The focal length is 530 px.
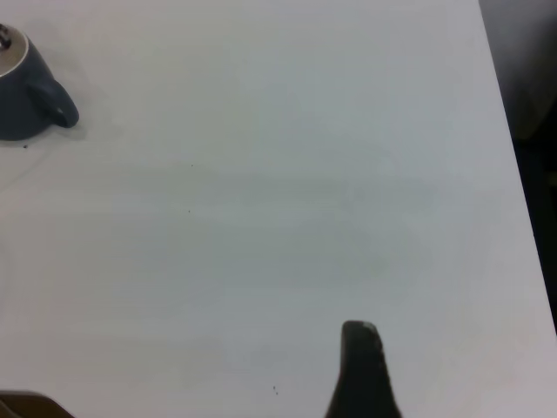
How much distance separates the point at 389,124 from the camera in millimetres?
591

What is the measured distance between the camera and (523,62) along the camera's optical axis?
91.6cm

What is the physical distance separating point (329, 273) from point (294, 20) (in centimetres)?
34.1

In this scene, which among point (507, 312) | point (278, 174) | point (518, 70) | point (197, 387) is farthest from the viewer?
point (518, 70)

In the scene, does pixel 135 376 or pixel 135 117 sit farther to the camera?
pixel 135 117

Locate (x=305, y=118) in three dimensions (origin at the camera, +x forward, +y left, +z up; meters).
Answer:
(0.590, -0.036, 0.106)

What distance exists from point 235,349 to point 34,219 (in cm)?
23.4

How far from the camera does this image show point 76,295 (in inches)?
18.98

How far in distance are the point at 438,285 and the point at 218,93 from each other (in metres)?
0.315

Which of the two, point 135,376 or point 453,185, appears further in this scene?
point 453,185

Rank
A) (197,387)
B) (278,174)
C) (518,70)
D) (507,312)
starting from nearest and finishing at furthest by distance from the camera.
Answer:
(197,387), (507,312), (278,174), (518,70)

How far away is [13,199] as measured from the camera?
0.527 metres

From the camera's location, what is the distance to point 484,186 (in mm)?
555

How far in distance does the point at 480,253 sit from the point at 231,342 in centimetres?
25.4

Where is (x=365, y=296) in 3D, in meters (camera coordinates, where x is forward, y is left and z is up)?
(0.492, -0.085, -0.077)

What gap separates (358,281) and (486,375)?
0.441ft

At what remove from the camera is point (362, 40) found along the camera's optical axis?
0.652 metres

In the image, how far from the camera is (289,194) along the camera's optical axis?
54.2 centimetres

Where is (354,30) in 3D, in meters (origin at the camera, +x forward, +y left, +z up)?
(0.660, -0.100, 0.227)

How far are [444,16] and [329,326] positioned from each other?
1.435 ft

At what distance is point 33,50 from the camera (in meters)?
0.508

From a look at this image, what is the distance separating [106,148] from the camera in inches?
22.08

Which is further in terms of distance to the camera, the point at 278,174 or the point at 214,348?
the point at 278,174
